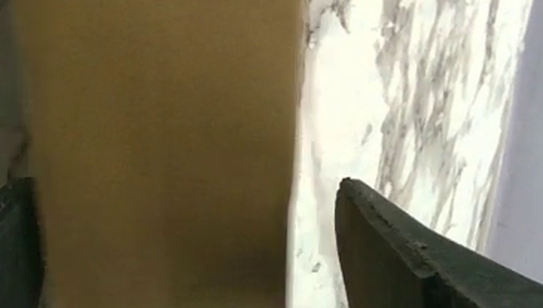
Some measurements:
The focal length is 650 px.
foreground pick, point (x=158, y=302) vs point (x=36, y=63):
Point (x=36, y=63).
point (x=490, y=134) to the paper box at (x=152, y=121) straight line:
0.473 meters.
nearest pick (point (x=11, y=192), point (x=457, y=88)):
Point (x=11, y=192).
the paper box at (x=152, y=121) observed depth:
0.122 meters.
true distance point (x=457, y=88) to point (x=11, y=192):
0.385 meters.
